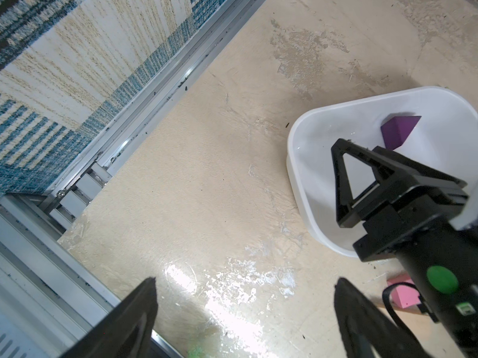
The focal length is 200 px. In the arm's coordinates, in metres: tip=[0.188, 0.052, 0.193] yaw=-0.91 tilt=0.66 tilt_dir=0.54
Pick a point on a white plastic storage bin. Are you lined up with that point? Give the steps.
White plastic storage bin: pixel (446, 143)
Going straight down, the gripper lands at: (234, 239)
Gap right in the image ≈ 0.297 m
Gap up in the image ≈ 0.123 m
Image right, in the arm's axes = (cos(yaw), sin(yaw)) = (cos(-0.91), sin(-0.91)) = (0.614, -0.790)
Image up, in the arm's axes = (-sin(yaw), cos(yaw)) = (0.790, 0.614)
Move = gap right × image right + gap up × image up = 0.297 × (0.614, -0.790) + 0.123 × (0.790, 0.614) = (0.280, -0.159) m
Goal = tip + move = (0.188, 0.052) + (0.280, -0.159) = (0.468, -0.107) m
Distance to move = √(0.280² + (-0.159)²) = 0.322 m
Lined up (within 0.02 m)? 0.322 ≥ 0.02, so no
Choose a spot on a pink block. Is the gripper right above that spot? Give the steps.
Pink block: pixel (404, 295)
Going straight down, the gripper lands at: (234, 239)
Gap right in the image ≈ 0.218 m
Gap up in the image ≈ -0.066 m
Image right, in the arm's axes = (cos(yaw), sin(yaw)) = (cos(-0.91), sin(-0.91)) = (0.614, -0.790)
Image up, in the arm's axes = (-sin(yaw), cos(yaw)) = (0.790, 0.614)
Move = gap right × image right + gap up × image up = 0.218 × (0.614, -0.790) + (-0.066) × (0.790, 0.614) = (0.082, -0.213) m
Goal = tip + move = (0.188, 0.052) + (0.082, -0.213) = (0.270, -0.161) m
Distance to move = √(0.082² + (-0.213)²) = 0.228 m
Lined up (within 0.02 m)? 0.228 ≥ 0.02, so no
